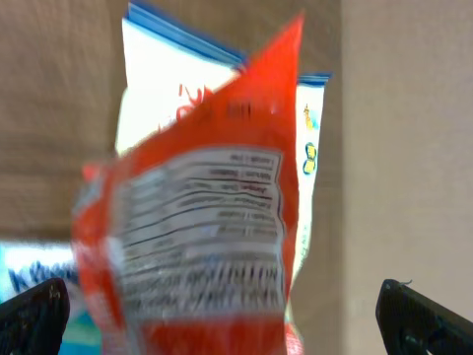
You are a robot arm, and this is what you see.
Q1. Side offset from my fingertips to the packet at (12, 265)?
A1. The lateral offset of the packet at (12, 265) from the gripper fingertips is 7.7 centimeters to the left.

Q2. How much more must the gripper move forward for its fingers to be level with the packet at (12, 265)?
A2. Measured along the approach axis, the fingertips are short of the packet at (12, 265) by 2.0 centimeters.

